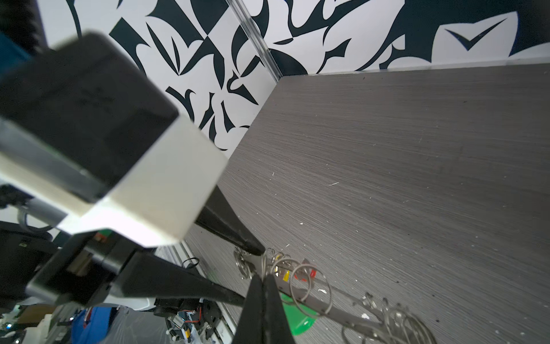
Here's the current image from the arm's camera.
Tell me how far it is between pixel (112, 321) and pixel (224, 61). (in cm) Around 96.4 cm
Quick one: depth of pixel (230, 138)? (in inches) Around 32.0 in
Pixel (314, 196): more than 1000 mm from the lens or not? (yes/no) No
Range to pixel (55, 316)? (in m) Around 0.940 m
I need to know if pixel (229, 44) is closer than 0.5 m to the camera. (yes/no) No
